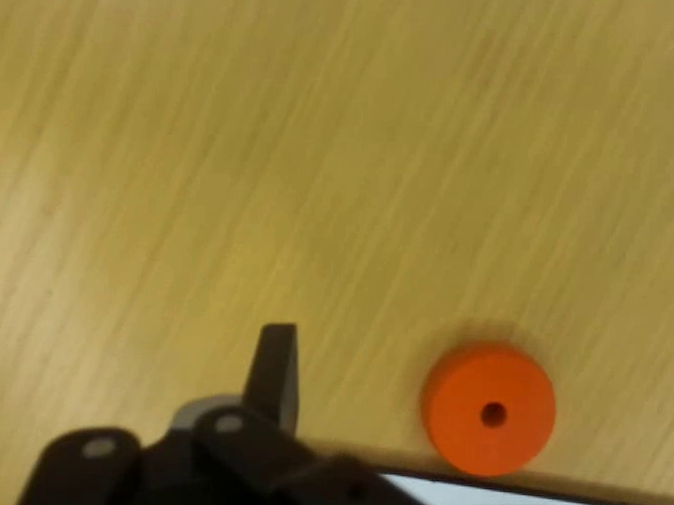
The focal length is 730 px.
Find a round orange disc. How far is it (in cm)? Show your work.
Location: (468, 433)
Opposite edges: (420, 408), (556, 408)
Apparent span = 556 - 420 = 136 px
Actual span ≈ 3.7 cm
Distance = focal length * actual span / apparent span = 730 * 3.7 / 136 = 19.9 cm
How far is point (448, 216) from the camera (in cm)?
19.7
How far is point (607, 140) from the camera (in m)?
0.197
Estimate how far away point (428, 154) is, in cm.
19.3
